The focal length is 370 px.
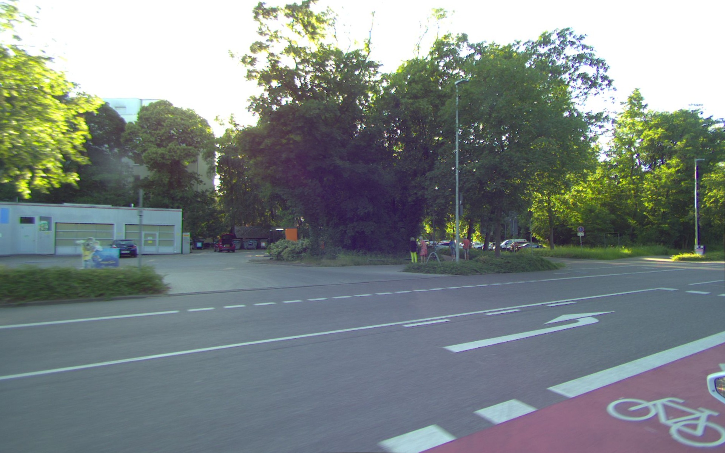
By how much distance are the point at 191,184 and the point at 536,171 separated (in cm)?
5474

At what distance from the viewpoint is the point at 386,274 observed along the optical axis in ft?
48.2

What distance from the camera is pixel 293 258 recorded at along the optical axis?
22.1 meters

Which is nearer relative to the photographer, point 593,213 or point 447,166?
point 447,166

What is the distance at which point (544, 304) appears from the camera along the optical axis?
7.96 meters

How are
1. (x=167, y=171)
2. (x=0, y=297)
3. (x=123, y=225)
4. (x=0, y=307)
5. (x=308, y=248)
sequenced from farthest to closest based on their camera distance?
1. (x=167, y=171)
2. (x=123, y=225)
3. (x=308, y=248)
4. (x=0, y=297)
5. (x=0, y=307)

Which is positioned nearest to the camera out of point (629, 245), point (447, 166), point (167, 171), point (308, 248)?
point (447, 166)

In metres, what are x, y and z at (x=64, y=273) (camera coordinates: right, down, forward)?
(-7.92, 1.13, 9.78)

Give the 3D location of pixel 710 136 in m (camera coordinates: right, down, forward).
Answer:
(44.80, -11.51, 48.18)

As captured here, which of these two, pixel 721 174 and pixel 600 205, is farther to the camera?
pixel 600 205

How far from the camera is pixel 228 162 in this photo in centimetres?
4843

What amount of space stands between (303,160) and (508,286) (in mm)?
14172

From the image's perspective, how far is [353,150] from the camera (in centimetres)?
2280

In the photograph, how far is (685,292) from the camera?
32.2 ft

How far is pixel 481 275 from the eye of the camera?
14546mm

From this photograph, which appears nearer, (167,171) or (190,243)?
(190,243)

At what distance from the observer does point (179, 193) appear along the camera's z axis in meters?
50.4

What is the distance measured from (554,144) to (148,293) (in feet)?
56.1

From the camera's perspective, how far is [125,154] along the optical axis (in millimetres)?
57774

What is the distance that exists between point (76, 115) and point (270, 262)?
1170 cm

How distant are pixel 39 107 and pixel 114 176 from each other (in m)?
44.5

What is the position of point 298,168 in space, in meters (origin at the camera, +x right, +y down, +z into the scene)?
(-4.08, -3.60, 22.82)

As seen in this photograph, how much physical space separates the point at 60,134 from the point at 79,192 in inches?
1834
